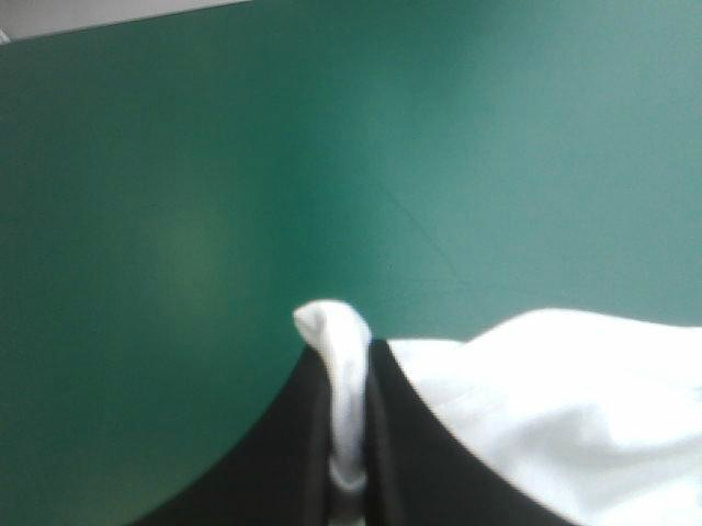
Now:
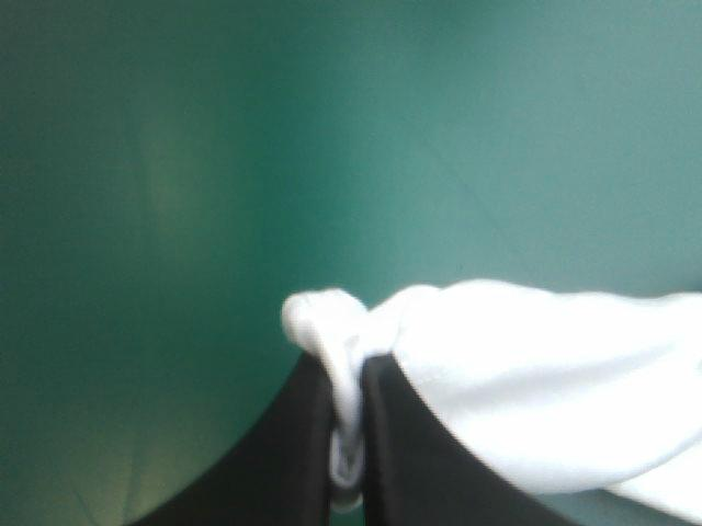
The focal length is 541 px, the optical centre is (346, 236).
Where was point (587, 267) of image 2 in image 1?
[500, 259]
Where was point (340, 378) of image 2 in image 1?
moved
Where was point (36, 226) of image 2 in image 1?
[28, 261]
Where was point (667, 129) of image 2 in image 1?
[568, 136]
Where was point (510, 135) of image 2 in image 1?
[431, 152]
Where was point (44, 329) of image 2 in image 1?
[31, 347]
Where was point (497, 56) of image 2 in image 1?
[418, 89]
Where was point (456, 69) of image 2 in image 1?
[384, 102]
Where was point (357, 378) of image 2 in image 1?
moved
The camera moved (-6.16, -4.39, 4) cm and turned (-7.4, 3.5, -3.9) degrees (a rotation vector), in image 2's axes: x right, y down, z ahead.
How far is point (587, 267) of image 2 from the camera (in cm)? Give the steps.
Same point in image 1: (500, 259)
Lens distortion: small
Without the rotation = (500, 259) rotated by (7.4, -3.5, 3.9) degrees = (466, 198)
Shift in x = 466 - 587 = -121 px
Pixels from centre = 466 - 346 = 120 px
Depth = (focal length · move right - pixels from centre · move ahead) / shift = (541 · (-6.16) - 120 · 4) / (-121) = (-3332.56 - 480) / (-121) = -3812.56 / (-121) = 31.5 cm
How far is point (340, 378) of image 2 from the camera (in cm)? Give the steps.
Same point in image 1: it moved, so can't triangulate
Depth ≈ 10.0 cm
